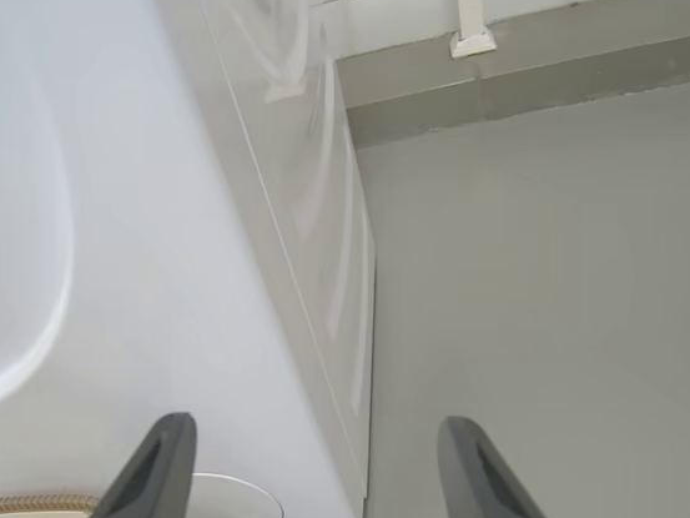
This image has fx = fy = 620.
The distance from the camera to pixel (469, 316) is 676 millimetres.
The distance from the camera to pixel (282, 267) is 354 millimetres.
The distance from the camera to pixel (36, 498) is 441 millimetres.
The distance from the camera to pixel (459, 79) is 998 millimetres.
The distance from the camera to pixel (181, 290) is 325 millimetres.
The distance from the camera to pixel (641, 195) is 777 millimetres.
